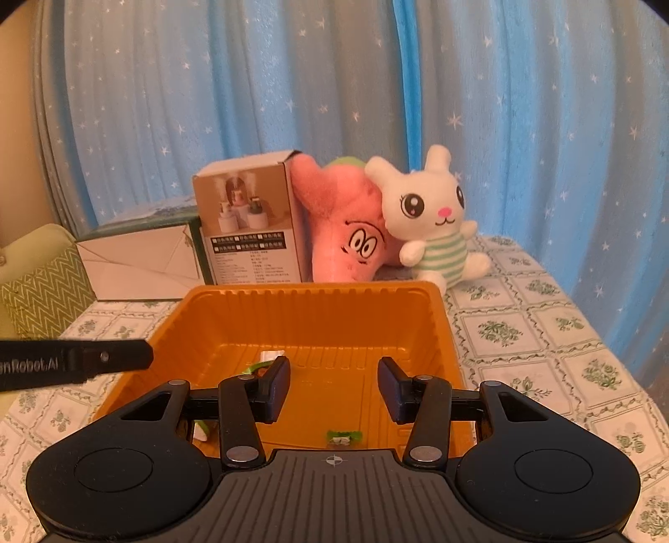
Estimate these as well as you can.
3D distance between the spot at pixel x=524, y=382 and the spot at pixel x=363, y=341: 175 millimeters
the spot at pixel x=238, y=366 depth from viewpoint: 323 millimeters
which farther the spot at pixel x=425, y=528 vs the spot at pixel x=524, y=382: The spot at pixel x=524, y=382
